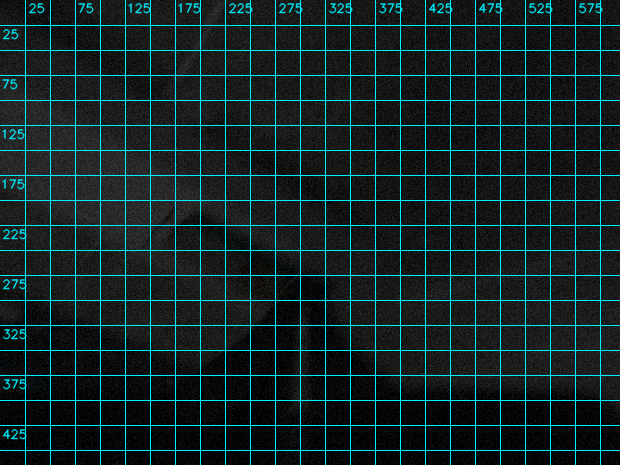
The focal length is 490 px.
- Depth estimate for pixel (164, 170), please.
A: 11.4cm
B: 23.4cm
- A: 11.4cm
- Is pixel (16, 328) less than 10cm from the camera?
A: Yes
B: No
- B: No
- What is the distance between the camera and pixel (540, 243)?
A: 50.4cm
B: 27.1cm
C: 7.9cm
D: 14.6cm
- D: 14.6cm
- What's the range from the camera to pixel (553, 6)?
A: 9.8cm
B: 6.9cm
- A: 9.8cm
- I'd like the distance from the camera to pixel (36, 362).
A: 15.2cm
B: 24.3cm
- B: 24.3cm
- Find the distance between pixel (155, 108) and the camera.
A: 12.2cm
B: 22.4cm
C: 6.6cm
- A: 12.2cm
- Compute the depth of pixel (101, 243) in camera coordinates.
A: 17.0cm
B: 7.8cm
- A: 17.0cm
